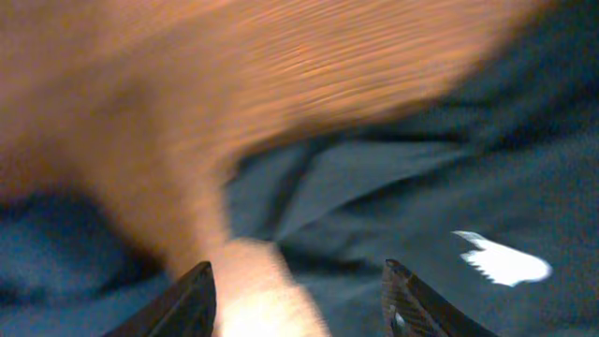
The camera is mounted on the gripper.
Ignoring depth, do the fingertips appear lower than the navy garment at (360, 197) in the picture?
Yes.
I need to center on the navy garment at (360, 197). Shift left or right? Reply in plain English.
Right, judging by the image.
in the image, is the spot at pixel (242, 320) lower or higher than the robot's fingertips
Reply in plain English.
The spot at pixel (242, 320) is lower in the image.
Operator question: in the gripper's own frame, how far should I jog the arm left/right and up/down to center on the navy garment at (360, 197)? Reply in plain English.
It's 3.9 cm right and 2.9 cm down.
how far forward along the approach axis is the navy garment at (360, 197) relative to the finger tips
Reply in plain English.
Approximately 9.6 cm.
